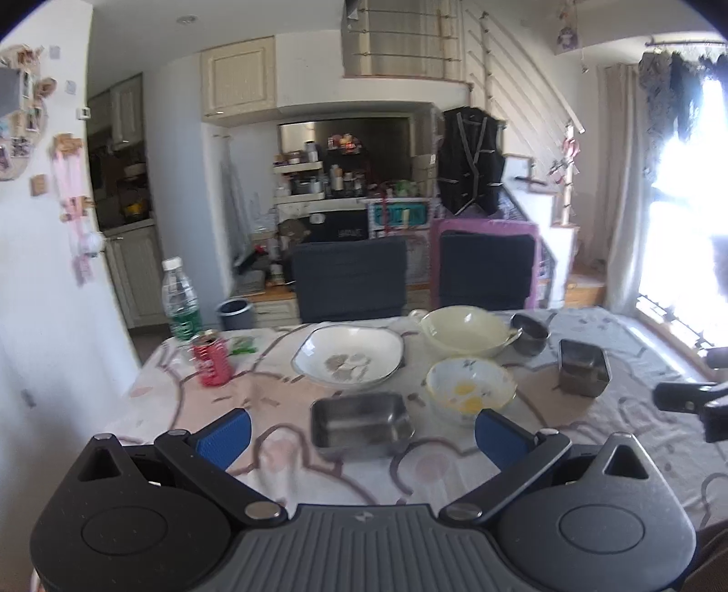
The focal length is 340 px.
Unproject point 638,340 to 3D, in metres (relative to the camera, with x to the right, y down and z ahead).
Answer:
(0.711, 0.020, 0.666)

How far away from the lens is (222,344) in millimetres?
597

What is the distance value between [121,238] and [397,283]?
82.73 inches

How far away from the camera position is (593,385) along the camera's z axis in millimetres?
495

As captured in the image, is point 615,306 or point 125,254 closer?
point 125,254

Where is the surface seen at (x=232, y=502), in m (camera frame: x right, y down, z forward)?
(-0.028, 0.037, 0.063)

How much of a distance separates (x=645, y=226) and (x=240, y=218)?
3.40 metres

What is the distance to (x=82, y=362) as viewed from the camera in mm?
842

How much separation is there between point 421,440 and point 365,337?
313 mm

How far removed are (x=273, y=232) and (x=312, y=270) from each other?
1.59 meters

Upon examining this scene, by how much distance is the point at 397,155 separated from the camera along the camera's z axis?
2.31m

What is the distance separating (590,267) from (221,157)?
132.56 inches

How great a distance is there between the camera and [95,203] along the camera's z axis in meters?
2.13

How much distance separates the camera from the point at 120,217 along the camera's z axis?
2.03 m

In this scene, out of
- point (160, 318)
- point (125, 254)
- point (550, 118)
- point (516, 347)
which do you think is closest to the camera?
point (516, 347)

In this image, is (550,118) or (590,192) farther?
(590,192)

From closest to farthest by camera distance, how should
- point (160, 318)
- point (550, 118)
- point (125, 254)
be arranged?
point (550, 118)
point (125, 254)
point (160, 318)

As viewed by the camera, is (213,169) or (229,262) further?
(229,262)

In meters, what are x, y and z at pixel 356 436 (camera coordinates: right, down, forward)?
(-0.009, 0.154, 0.489)

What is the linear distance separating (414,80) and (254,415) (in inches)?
81.06

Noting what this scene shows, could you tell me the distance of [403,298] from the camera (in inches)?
47.78

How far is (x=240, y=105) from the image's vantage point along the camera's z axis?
5.341ft

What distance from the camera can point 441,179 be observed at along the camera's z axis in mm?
1949
